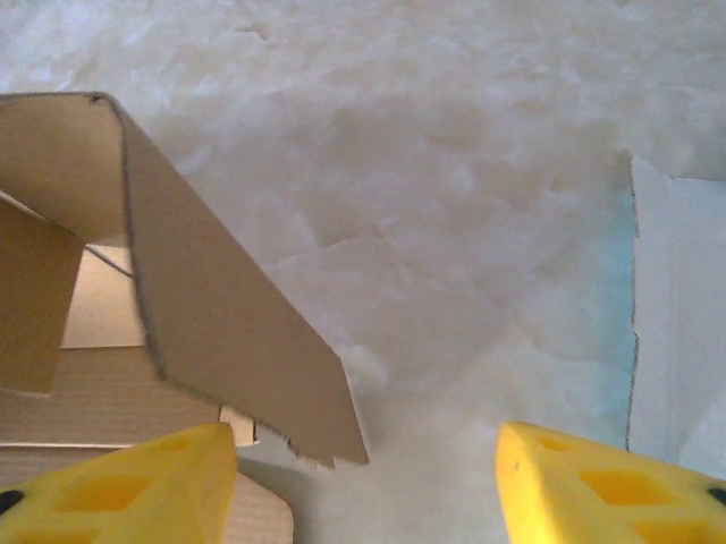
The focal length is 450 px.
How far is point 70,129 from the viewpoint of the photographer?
0.084 metres

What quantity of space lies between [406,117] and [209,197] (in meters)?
0.119

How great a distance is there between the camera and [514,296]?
0.646ft

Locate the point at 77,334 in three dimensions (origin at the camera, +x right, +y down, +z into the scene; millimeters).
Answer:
(-150, 31, 233)

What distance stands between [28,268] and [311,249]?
12.8 cm

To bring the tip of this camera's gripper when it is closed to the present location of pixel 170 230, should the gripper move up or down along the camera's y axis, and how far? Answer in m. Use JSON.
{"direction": "up", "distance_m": 0.043}

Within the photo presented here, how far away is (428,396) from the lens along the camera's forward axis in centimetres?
18.9

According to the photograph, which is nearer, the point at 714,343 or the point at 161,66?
the point at 714,343

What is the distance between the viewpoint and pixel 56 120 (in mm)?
82

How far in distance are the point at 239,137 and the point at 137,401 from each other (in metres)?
0.156

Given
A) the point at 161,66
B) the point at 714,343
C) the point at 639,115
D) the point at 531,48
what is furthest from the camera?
the point at 161,66

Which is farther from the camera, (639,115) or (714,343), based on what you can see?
(639,115)

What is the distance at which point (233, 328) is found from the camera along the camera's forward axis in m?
0.088

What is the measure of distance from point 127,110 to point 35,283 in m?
0.223

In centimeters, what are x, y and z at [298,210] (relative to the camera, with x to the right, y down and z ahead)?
(-3.4, -3.5, 23.7)

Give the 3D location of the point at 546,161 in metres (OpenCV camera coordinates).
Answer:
(0.090, -0.057, 0.218)

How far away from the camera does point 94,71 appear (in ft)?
1.040

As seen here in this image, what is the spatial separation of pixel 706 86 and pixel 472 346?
6.82 inches

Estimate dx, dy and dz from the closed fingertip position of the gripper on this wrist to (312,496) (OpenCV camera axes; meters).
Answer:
(-0.022, 0.055, 0.090)

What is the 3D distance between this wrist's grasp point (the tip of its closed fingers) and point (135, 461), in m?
0.044

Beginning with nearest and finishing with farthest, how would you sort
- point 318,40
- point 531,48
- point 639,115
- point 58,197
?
point 58,197 < point 639,115 < point 531,48 < point 318,40

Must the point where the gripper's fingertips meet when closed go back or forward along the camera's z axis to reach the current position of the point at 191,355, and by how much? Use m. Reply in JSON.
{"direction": "back", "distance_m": 0.025}

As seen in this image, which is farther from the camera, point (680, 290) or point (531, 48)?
point (531, 48)

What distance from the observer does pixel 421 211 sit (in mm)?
222

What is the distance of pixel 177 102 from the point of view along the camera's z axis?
0.942 ft

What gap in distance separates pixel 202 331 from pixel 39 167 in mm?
59

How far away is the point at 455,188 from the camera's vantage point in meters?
0.223
